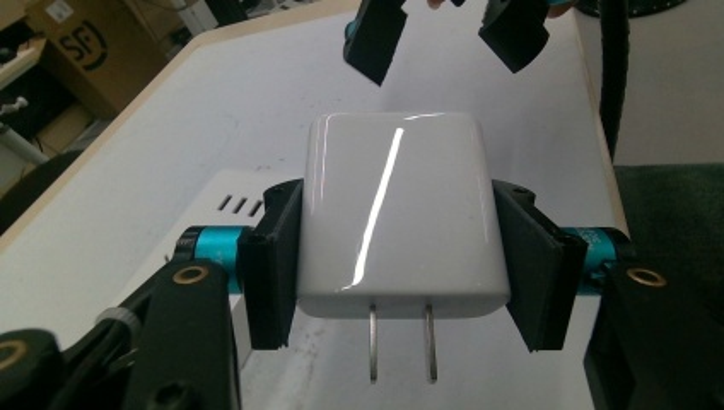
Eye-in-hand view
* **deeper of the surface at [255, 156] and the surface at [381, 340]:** The surface at [255, 156].
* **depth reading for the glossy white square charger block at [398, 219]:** 87 mm.
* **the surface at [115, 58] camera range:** 2276 mm.
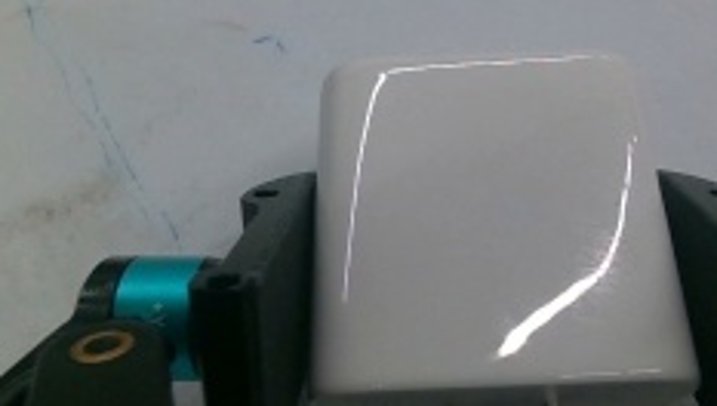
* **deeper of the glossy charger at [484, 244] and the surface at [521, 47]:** The surface at [521, 47].
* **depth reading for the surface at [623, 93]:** 87 mm.
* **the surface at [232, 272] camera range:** 72 mm.
